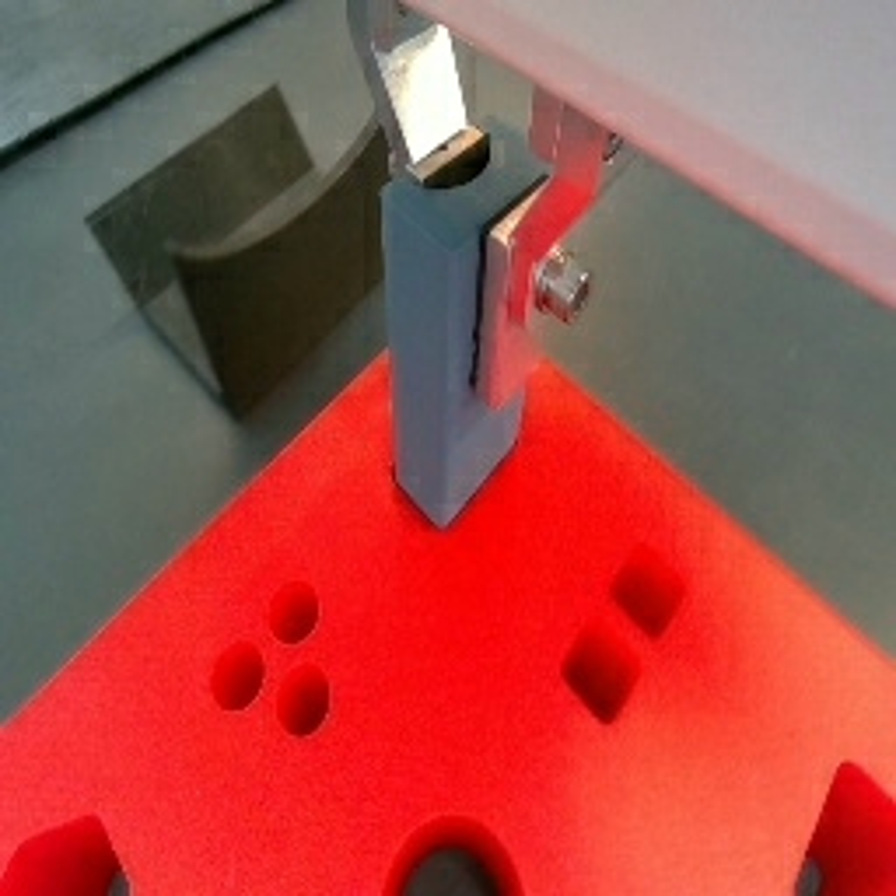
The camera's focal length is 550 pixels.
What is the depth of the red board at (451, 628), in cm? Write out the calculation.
Real span ≈ 21.8 cm
Edge pixels: (106, 628), (848, 628)
Apparent span = 848 − 106 = 742 px
Distance = focal length × real span ÷ apparent span = 550 × 21.8 ÷ 742 = 16.2 cm
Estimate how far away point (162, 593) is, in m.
0.164
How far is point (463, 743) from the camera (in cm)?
14.6
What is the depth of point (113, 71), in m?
0.367
